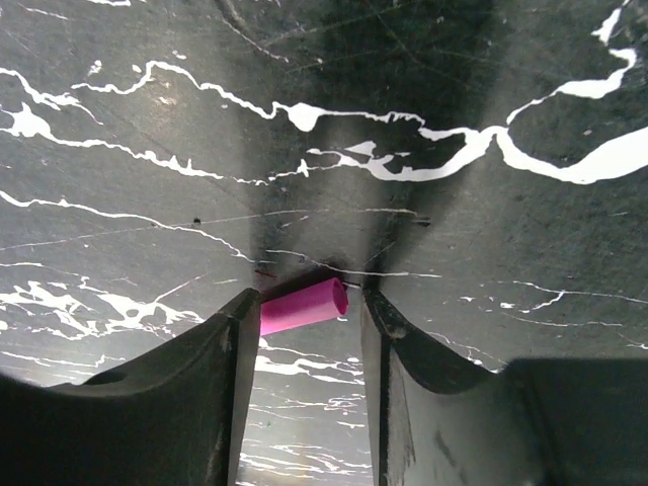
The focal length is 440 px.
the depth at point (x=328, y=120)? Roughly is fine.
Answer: Around 10 centimetres.
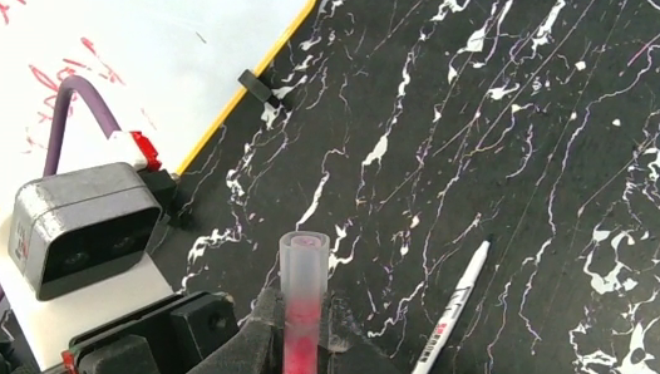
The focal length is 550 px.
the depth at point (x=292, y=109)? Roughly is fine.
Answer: Around 49 centimetres.
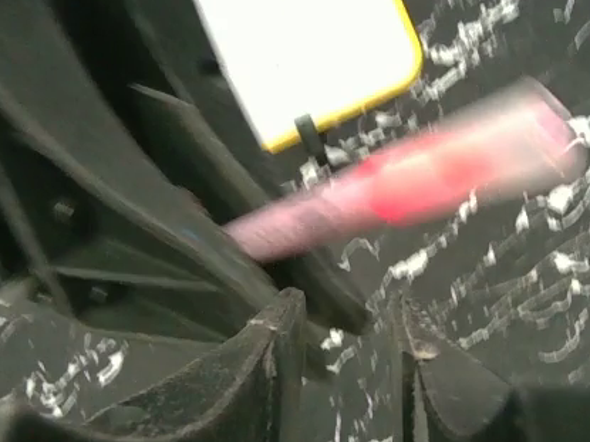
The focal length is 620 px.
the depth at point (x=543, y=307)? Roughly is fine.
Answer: Around 36 centimetres.
